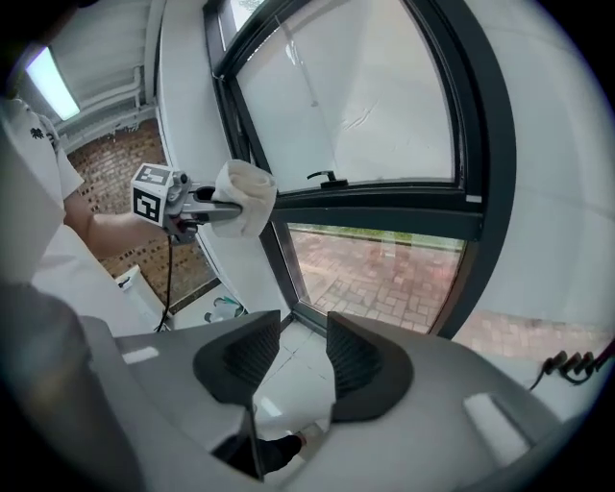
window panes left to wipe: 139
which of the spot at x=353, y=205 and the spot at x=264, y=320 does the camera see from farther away The spot at x=353, y=205.
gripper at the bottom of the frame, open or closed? open
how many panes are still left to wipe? 139 panes
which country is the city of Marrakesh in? Morocco
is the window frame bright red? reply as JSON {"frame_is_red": false, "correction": "the window frame is dark, close to black"}
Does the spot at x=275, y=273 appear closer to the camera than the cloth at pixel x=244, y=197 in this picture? No.
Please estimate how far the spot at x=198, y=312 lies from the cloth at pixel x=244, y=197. 66.2 inches.
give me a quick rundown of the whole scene Wide fisheye view of a dark-framed window set in a white wall, with brick paving visible through the lower pane. On the left a person in white is by a second gripper tool with a black and white marker, which holds a whitish cloth. Dark ridged gripper fingers show at the bottom, above a pale tiled floor.
